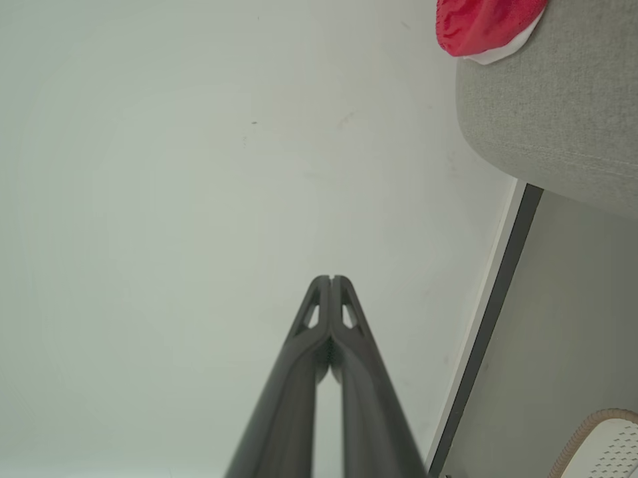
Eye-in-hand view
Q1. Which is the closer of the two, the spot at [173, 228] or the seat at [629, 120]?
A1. The seat at [629, 120] is closer to the camera.

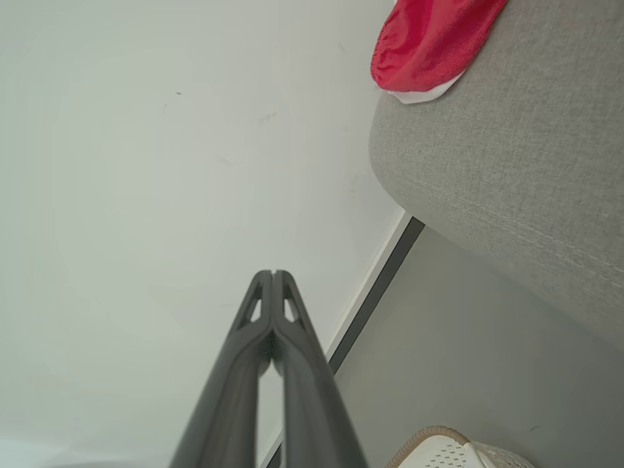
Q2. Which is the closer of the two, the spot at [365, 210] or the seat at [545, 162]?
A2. The seat at [545, 162] is closer to the camera.

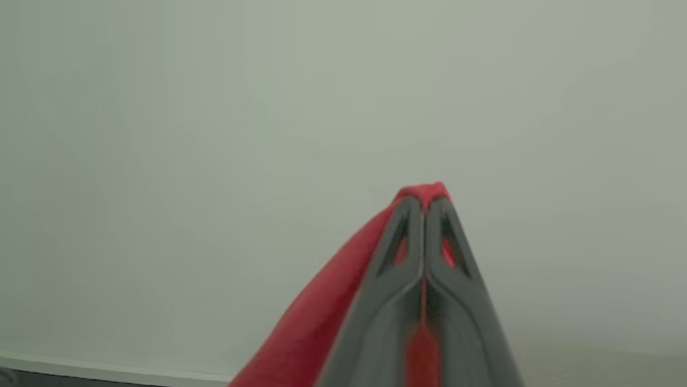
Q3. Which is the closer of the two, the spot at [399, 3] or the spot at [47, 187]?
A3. The spot at [399, 3] is closer to the camera.

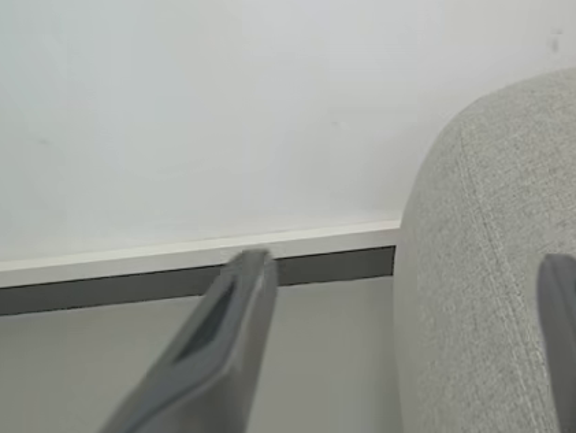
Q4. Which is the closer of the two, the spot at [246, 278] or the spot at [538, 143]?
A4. The spot at [246, 278] is closer to the camera.

